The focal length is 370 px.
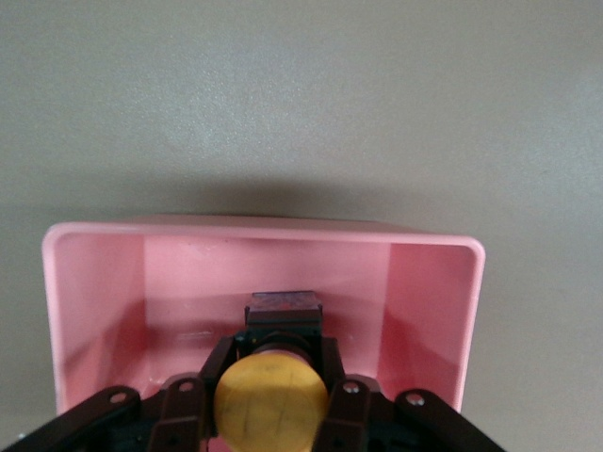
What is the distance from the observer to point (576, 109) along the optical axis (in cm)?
19.8

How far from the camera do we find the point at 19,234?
17.4cm

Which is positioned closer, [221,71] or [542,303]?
[221,71]

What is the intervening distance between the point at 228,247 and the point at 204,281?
22mm

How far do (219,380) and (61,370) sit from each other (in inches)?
1.98

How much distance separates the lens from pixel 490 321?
215mm

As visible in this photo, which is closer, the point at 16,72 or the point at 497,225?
the point at 16,72

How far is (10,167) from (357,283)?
0.178m

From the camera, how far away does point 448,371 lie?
5.67 inches

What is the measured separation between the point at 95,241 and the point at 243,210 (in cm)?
7.2

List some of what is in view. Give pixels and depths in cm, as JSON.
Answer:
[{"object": "pink bin", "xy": [264, 232], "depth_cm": 12.5}, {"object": "yellow button", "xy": [271, 402], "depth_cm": 11.4}]

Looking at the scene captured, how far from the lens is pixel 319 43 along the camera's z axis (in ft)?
0.576

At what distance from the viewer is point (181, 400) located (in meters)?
0.110

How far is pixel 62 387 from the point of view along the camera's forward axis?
11.7cm

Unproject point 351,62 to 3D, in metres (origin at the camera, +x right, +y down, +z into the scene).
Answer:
(0.024, -0.081, 0.179)

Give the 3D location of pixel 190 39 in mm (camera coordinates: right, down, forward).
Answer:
(-53, -88, 168)

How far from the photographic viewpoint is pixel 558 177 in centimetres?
20.4

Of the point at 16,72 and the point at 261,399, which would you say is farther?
the point at 16,72
